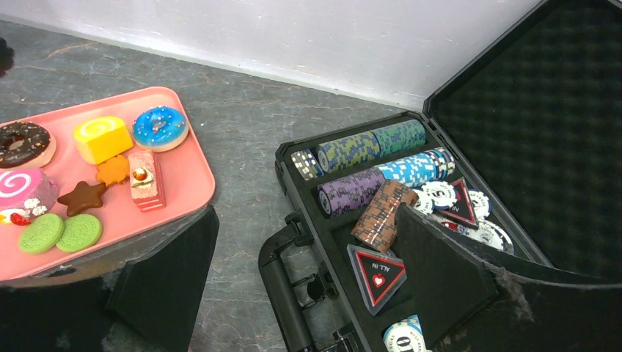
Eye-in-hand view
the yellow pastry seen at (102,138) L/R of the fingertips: left
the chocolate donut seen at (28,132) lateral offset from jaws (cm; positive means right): -33
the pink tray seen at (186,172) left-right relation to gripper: left
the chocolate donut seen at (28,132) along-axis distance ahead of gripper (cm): 20
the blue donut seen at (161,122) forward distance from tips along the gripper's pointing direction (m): 0.23
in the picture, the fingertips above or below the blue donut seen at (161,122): below
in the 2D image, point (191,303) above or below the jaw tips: below
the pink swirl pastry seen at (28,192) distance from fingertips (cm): 34
